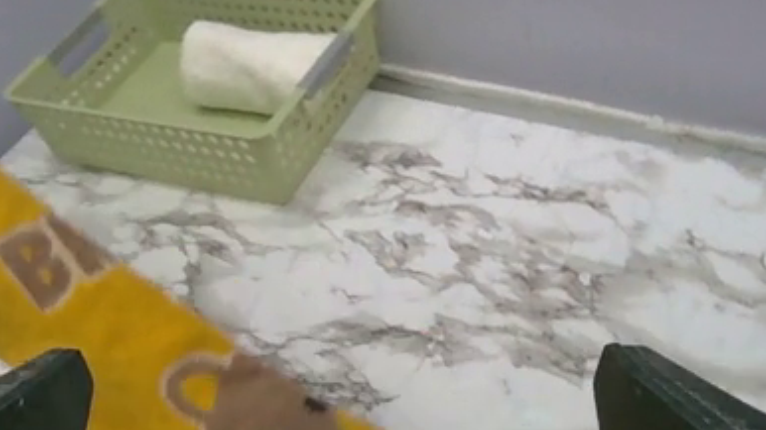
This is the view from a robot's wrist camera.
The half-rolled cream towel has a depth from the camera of 76 cm.
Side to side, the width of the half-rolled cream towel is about 7 cm.
